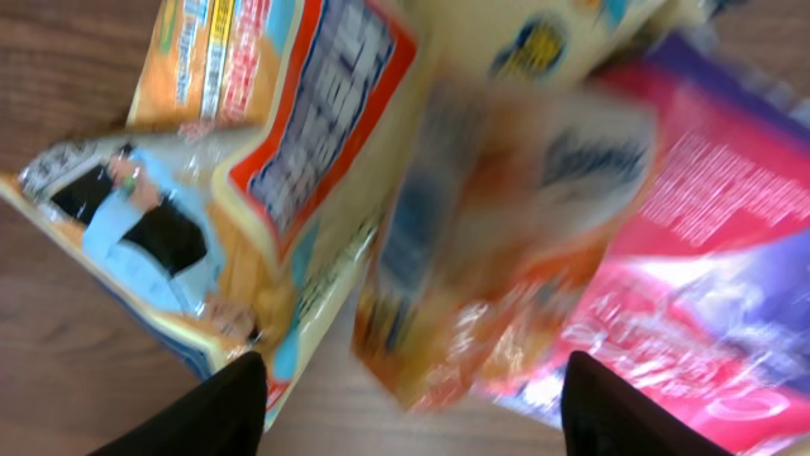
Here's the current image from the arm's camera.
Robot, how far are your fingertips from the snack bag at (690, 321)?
roughly 8.2 cm
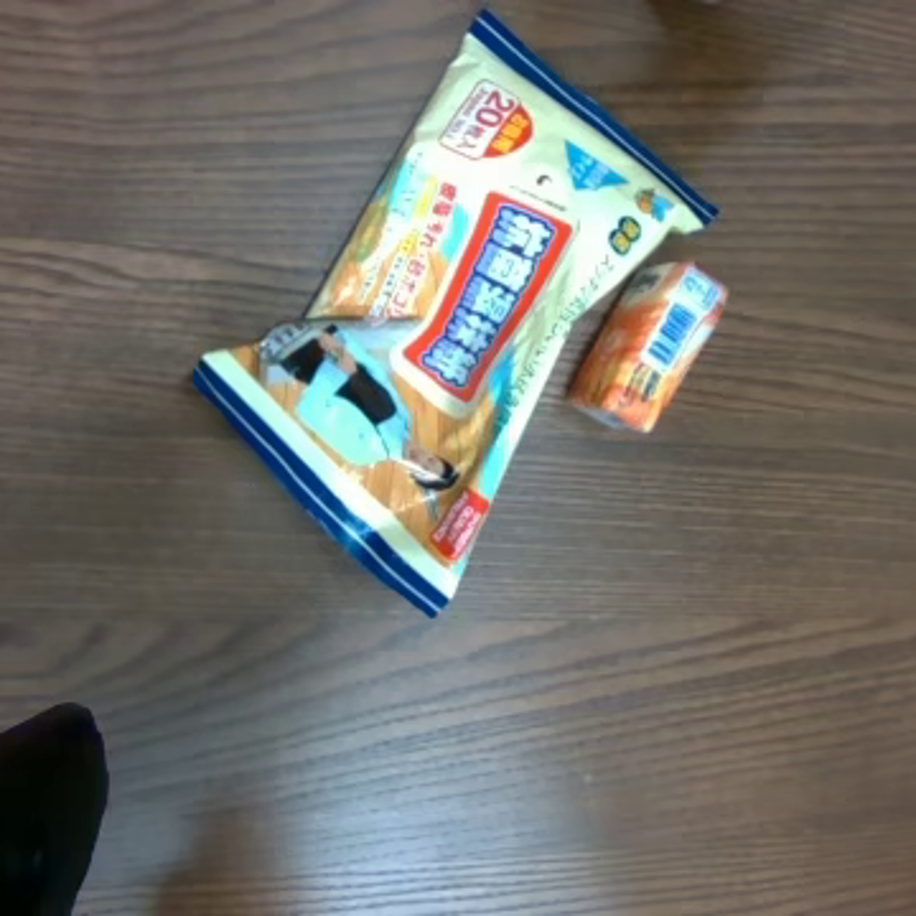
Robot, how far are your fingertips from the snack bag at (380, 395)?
roughly 25.3 cm
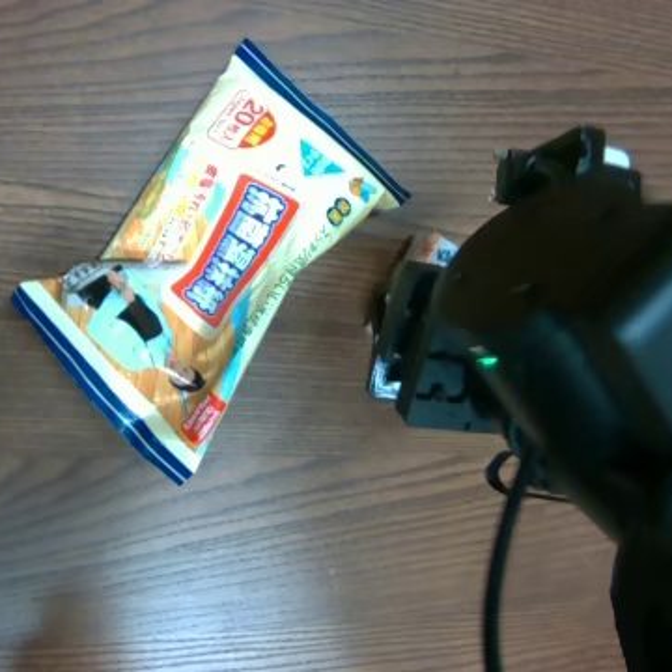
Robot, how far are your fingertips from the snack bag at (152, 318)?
roughly 24.7 cm
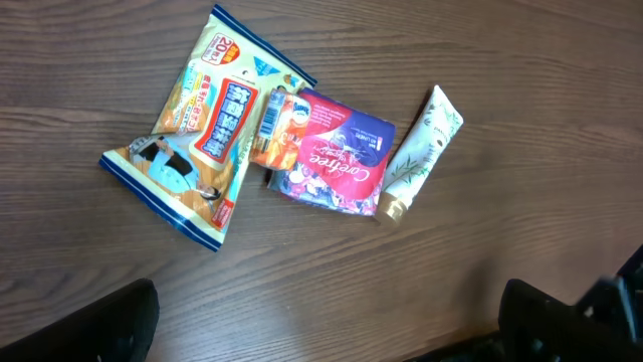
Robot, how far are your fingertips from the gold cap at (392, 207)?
roughly 33.5 cm
